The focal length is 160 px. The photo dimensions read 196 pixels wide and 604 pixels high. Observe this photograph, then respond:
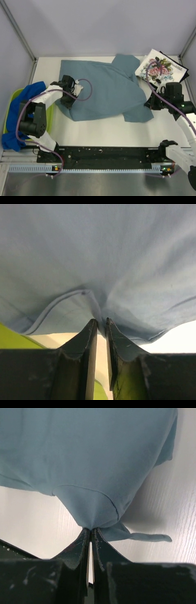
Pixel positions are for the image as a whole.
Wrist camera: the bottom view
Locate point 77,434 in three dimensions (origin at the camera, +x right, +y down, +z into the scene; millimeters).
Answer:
(-39, -135, 304)

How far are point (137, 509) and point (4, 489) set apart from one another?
353 mm

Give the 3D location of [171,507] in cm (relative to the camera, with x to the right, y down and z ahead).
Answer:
(12.2, 0.2, 26.7)

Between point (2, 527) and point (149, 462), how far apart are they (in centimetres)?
42.4

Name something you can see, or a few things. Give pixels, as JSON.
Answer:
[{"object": "cloth", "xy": [83, 461]}]

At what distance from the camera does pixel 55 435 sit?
1.083 feet

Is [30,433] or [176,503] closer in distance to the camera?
[176,503]

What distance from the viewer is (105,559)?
0.07 m

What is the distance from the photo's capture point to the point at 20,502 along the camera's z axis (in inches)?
15.90

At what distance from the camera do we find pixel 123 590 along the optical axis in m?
0.03

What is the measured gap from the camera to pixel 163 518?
0.899ft

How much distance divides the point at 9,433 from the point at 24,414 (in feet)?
0.22

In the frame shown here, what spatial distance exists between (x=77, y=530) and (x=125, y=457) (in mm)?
184

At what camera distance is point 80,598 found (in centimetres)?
6.2

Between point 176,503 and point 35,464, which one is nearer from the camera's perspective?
point 176,503

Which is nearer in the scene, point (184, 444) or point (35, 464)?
point (184, 444)

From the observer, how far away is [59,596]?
30mm

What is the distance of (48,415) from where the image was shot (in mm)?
330
